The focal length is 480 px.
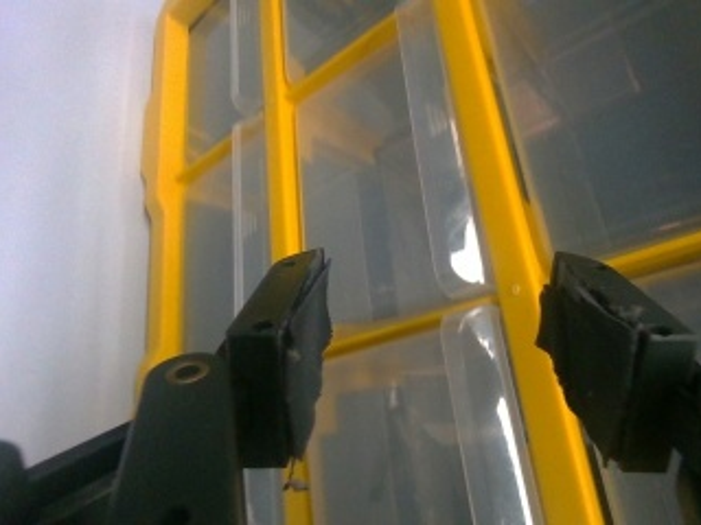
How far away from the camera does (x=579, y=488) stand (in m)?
0.108

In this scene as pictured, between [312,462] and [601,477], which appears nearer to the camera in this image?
[601,477]

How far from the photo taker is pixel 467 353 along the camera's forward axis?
0.430 ft

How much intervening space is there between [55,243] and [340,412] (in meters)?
0.175

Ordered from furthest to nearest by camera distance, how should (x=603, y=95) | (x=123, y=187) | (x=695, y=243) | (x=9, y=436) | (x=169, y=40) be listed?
(x=169, y=40), (x=123, y=187), (x=9, y=436), (x=603, y=95), (x=695, y=243)

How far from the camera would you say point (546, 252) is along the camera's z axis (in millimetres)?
130

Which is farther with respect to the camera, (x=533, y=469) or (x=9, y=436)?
(x=9, y=436)

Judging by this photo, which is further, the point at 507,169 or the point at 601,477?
the point at 507,169

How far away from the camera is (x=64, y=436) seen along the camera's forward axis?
0.225m

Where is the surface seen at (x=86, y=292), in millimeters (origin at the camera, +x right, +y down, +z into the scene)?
(-133, 15, 252)

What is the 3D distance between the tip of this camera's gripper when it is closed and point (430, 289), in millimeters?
42

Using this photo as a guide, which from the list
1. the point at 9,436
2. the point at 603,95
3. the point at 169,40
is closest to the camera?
the point at 603,95

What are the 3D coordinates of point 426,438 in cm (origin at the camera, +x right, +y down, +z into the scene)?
(2.3, 5.3, 14.2)

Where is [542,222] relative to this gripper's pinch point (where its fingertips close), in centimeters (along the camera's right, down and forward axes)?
(3.7, -1.8, 2.2)

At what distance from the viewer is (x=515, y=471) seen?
0.118 m

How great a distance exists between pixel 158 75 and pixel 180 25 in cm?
4.4

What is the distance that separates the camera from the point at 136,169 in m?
0.295

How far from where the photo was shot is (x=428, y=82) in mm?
160

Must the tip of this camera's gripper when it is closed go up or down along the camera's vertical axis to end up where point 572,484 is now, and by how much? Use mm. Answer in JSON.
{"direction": "down", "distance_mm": 47}

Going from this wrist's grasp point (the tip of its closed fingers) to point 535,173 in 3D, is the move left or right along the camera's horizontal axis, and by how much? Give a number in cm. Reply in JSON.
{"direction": "right", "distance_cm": 3.7}

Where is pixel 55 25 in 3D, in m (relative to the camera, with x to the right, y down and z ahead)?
(-0.168, -0.137, 0.286)

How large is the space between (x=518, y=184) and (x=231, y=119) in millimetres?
171

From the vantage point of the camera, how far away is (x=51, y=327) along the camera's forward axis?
23.5 cm

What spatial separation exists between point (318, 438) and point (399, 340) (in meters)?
0.049

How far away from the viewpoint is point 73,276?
250 millimetres

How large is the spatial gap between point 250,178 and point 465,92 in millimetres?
108

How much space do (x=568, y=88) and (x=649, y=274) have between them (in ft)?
0.201
